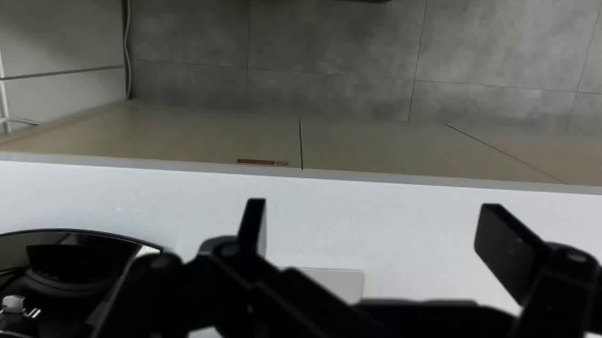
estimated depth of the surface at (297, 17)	143 centimeters.
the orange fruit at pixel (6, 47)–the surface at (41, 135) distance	No orange fruit visible.
